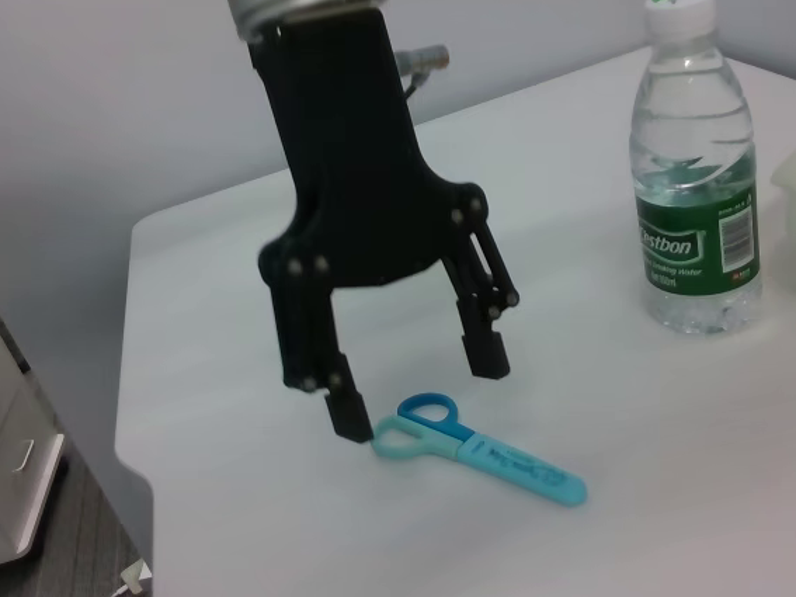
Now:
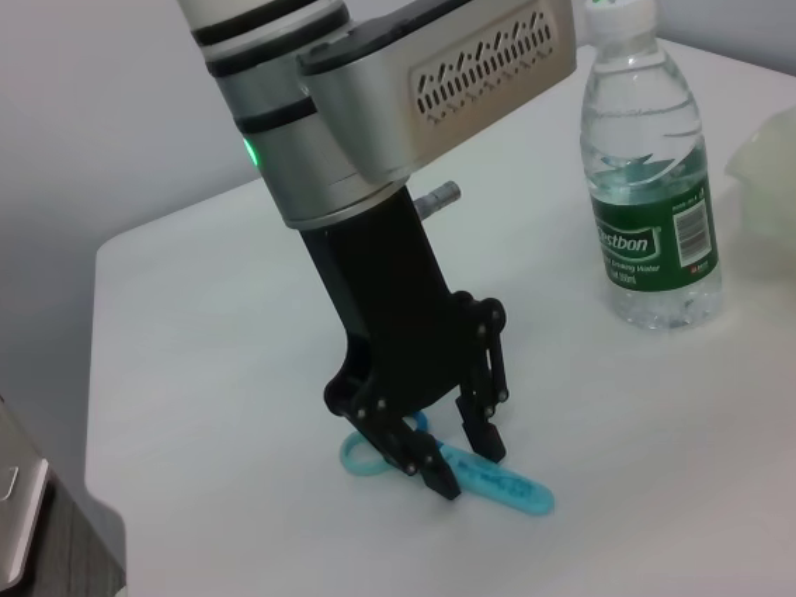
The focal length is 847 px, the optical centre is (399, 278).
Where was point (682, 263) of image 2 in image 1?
[725, 268]
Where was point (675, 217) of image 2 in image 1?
[721, 221]
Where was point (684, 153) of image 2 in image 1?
[732, 160]
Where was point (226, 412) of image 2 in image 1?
[258, 389]
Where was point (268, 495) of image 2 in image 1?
[298, 471]
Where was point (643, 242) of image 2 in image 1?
[687, 245]
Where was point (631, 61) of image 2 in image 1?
[687, 63]
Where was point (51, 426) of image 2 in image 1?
[75, 398]
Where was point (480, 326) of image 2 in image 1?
moved
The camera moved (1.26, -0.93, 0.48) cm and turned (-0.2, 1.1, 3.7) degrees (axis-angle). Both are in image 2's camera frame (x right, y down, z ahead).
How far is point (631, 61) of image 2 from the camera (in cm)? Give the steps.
Same point in image 1: (687, 63)
Lens distortion: small
Corrected for the turn = (687, 63) rotated by (0.2, -1.1, -3.7) degrees = (655, 44)
Parallax in x = 655 - 631 = 24 px
Pixels from centre = 655 - 399 = 256 px
Depth = (focal length * move right - pixels from centre * move ahead) / parallax = (847 * 1.26 - 256 * 0.48) / 24 = (1067.22 - 122.88) / 24 = 944.34 / 24 = 39.3 cm
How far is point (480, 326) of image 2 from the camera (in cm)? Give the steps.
Same point in image 1: it moved, so can't triangulate
Depth: about 38.0 cm
